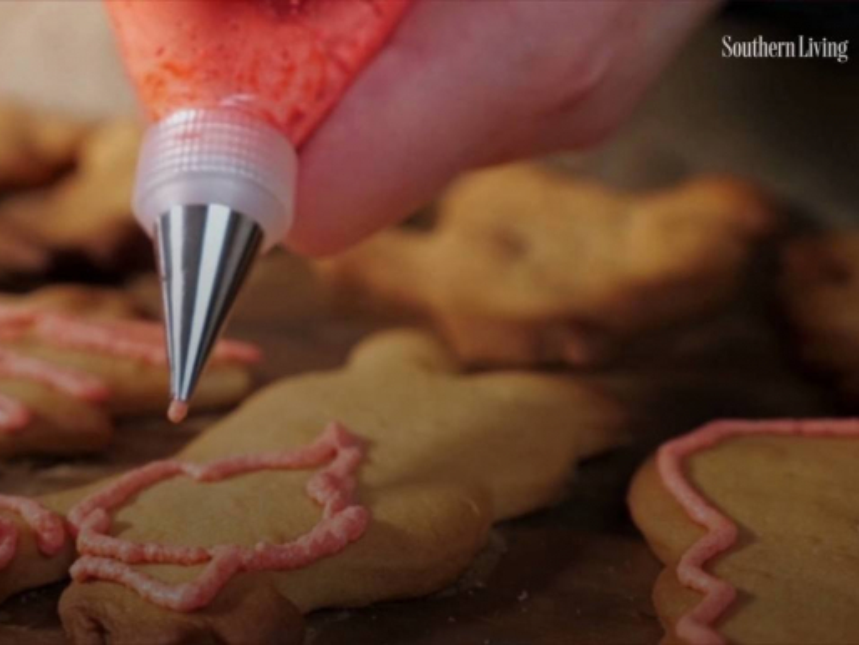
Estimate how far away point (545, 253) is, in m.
0.486
